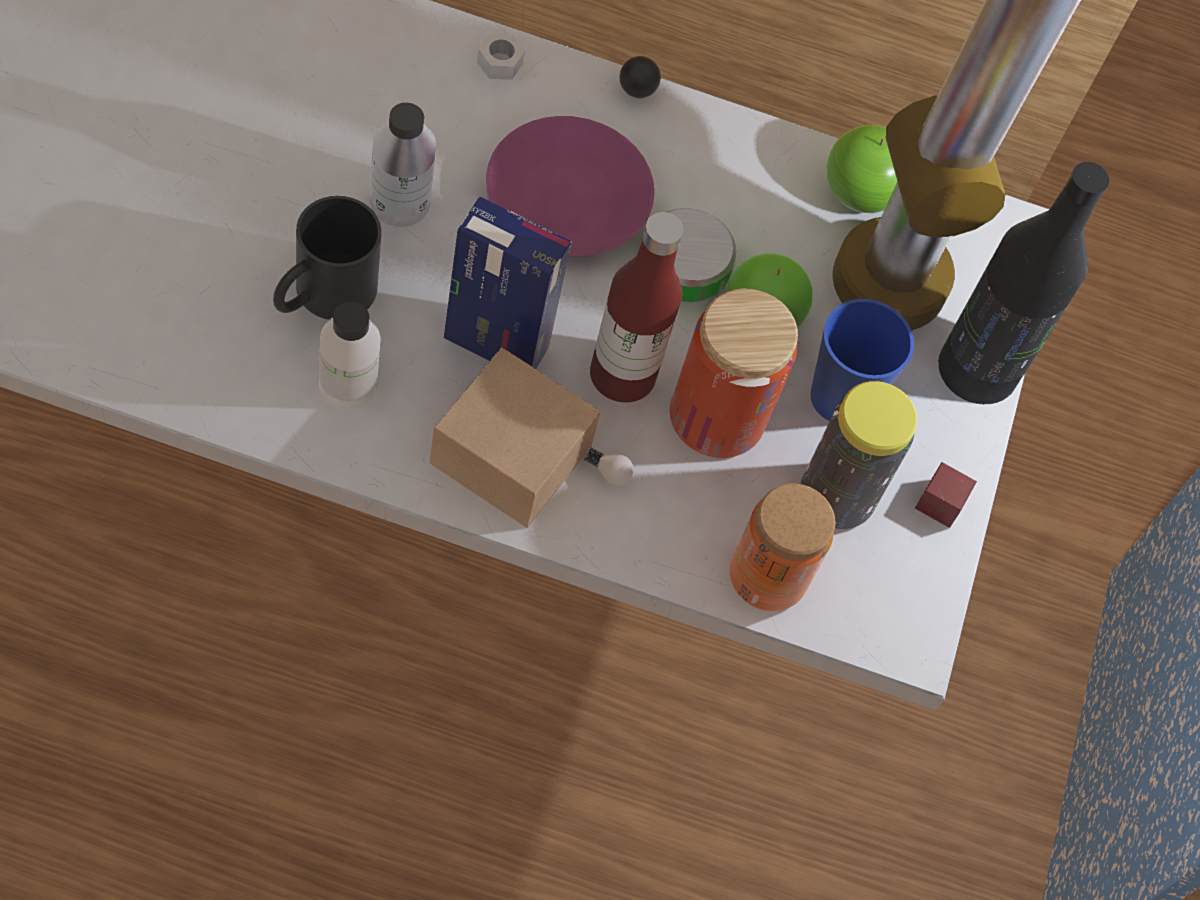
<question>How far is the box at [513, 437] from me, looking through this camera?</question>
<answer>1.71 m, roughly.</answer>
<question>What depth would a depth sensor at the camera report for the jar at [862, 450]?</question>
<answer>Its depth is about 1.66 m.</answer>
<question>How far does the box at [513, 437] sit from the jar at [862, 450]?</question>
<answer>Around 0.29 m.</answer>
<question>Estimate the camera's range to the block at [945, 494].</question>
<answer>Approximately 1.77 m.</answer>
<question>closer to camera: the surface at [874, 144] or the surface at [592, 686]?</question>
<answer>The surface at [874, 144].</answer>
